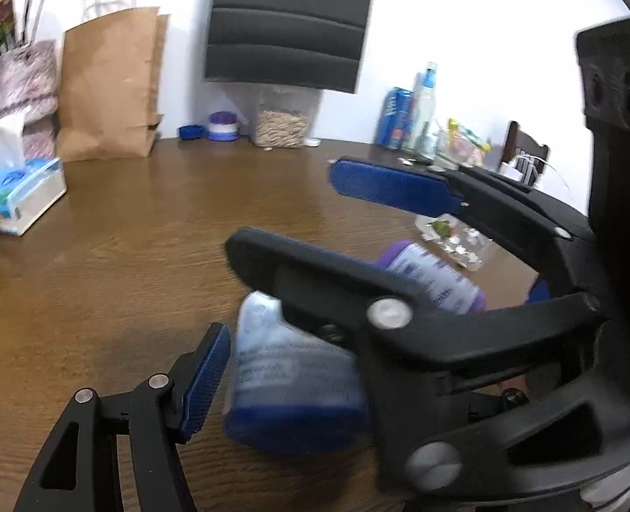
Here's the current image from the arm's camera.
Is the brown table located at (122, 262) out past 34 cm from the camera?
No
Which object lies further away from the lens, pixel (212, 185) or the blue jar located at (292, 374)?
Pixel (212, 185) is further away.
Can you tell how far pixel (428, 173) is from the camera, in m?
Its depth is about 0.109 m.
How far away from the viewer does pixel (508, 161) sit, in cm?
That's 73.5 cm.
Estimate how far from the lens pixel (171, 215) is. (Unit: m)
About 0.249 m.
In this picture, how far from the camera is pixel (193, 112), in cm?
About 44.1 cm from the camera.
